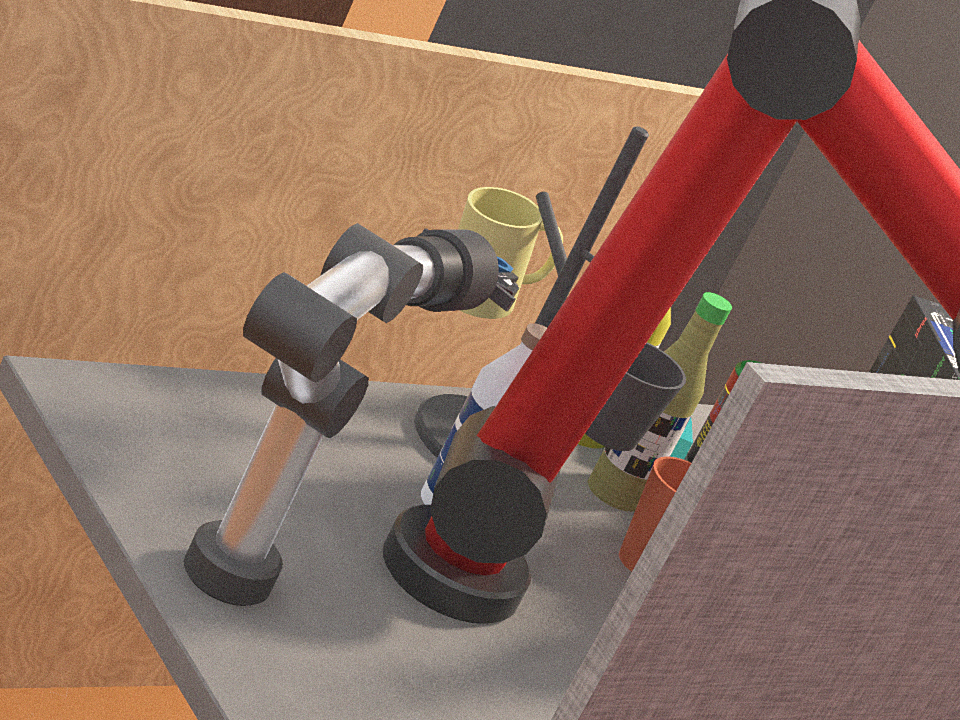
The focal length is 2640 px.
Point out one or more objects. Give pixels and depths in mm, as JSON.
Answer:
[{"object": "bottle", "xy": [636, 464], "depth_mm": 2560}]

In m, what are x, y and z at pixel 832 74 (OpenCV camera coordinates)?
(0.273, -0.221, 2.046)

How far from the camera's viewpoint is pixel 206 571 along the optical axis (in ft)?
7.057

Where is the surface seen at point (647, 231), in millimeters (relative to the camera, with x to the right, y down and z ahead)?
(136, -104, 2144)

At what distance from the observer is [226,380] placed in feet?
8.119

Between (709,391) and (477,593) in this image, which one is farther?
(709,391)

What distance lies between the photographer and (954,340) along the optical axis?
2.087 m

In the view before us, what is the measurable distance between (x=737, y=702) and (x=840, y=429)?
9.11 inches

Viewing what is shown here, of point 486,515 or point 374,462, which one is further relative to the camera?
point 374,462

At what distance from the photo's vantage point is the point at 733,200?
2130mm

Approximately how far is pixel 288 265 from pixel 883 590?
114.5 cm

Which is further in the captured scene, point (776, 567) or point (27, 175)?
point (27, 175)

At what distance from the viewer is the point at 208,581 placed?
84.73 inches

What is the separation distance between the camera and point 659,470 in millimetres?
2489

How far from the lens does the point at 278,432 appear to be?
82.94 inches

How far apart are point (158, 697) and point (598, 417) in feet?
2.863

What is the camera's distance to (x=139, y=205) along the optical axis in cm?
263.7

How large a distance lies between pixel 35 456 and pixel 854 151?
1.065m
